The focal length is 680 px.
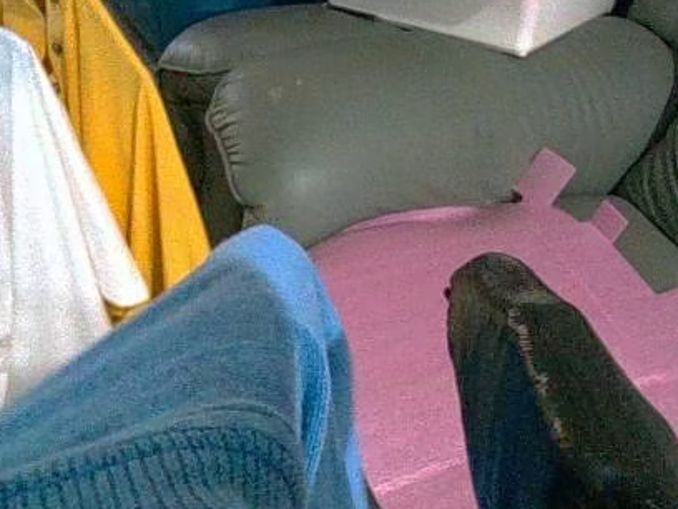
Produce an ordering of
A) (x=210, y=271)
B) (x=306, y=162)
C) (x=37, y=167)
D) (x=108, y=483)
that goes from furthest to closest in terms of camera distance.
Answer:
1. (x=306, y=162)
2. (x=37, y=167)
3. (x=210, y=271)
4. (x=108, y=483)

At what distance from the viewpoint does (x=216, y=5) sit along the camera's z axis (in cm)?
100.0

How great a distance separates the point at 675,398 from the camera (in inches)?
24.39

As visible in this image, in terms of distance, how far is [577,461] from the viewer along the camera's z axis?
6.2 centimetres

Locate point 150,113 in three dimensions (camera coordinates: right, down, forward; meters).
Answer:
(-0.170, -0.127, 0.599)

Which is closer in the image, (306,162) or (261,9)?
(306,162)

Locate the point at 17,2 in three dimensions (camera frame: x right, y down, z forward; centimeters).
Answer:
(-30.0, -23.5, 61.2)

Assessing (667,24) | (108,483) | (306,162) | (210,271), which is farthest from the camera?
(667,24)

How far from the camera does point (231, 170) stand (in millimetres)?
729

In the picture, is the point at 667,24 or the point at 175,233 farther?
the point at 667,24

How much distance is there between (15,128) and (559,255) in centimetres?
56.0

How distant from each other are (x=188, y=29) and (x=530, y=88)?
48.3 centimetres

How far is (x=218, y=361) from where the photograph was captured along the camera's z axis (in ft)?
0.305

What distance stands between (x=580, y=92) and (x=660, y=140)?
5.84 inches

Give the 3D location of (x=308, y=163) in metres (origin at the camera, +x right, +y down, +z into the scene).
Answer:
(-0.033, -0.097, 0.720)

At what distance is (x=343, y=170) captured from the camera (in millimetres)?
733

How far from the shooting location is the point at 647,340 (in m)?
0.670

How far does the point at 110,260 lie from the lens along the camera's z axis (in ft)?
2.044

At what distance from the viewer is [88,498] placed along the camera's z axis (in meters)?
0.066

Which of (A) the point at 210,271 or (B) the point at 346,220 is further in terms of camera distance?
(B) the point at 346,220

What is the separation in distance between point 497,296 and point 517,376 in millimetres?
15

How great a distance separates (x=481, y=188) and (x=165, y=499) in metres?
0.778

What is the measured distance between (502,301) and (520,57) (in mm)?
823
